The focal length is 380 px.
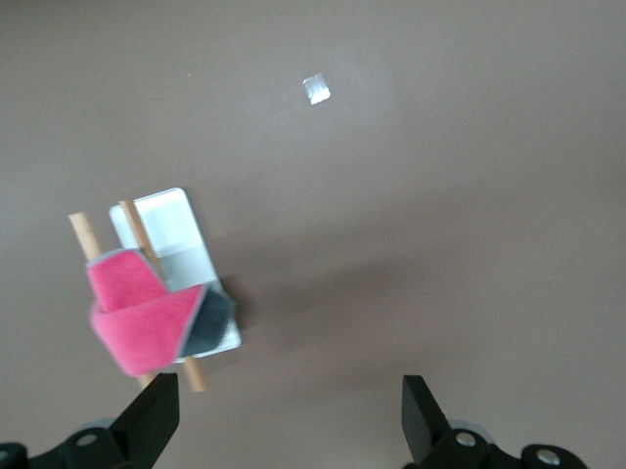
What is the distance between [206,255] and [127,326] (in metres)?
0.15

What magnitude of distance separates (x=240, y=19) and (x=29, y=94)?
11.52 inches

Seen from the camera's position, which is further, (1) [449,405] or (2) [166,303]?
(1) [449,405]

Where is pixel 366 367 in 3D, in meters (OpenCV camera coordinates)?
(0.075, 0.192, 0.562)

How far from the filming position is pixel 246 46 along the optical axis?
0.48 meters

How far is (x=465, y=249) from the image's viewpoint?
525 millimetres

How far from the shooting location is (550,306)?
53.9 centimetres

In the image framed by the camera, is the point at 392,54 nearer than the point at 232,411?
Yes

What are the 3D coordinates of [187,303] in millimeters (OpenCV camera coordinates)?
(-143, 72, 421)

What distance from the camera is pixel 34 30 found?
1.561ft

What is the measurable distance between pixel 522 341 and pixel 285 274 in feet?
1.18

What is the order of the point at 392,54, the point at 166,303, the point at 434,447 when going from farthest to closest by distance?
1. the point at 392,54
2. the point at 166,303
3. the point at 434,447

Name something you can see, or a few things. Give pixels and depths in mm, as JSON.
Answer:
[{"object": "magenta-red cloth", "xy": [131, 319], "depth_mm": 403}, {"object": "small white tray", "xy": [165, 219], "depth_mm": 517}, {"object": "small white scrap", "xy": [315, 90], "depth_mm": 486}]

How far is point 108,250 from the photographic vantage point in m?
0.53

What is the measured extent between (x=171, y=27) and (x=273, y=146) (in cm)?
19.2

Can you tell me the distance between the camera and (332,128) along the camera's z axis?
49.5cm

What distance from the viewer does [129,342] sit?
0.40m

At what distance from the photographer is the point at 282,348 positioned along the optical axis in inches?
21.96
